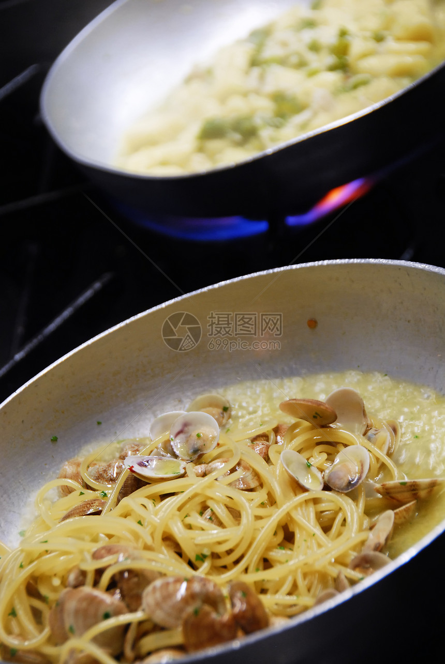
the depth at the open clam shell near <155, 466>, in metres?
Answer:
approx. 0.477 metres
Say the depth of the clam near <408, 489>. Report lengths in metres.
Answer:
approx. 0.434 metres
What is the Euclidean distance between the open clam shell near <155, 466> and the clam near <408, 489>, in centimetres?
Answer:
approx. 13.8 centimetres
